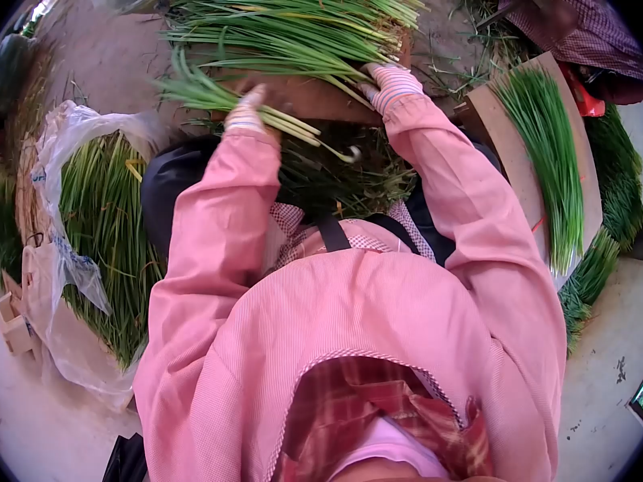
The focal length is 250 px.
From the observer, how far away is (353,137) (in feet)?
1.923

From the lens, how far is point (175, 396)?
132mm

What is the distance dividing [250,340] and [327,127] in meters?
0.550

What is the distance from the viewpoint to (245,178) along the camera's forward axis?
26.3cm

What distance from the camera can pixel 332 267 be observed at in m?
0.264

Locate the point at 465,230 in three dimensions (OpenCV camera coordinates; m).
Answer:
(0.154, -0.012, 0.232)

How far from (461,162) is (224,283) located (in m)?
0.307

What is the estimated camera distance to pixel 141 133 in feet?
1.079

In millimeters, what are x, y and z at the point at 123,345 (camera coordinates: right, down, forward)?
(-497, 261, 427)

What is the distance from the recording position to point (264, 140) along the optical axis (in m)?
0.278

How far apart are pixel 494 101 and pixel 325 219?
15.70 inches

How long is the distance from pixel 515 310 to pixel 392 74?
1.109 feet

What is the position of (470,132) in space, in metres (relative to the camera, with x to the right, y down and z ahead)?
(0.307, -0.223, 0.403)

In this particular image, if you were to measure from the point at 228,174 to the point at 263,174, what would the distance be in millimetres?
41

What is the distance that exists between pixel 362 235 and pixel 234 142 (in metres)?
0.211

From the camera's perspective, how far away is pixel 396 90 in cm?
28.6

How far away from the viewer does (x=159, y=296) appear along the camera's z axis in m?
0.228

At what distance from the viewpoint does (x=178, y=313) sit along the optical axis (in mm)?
219
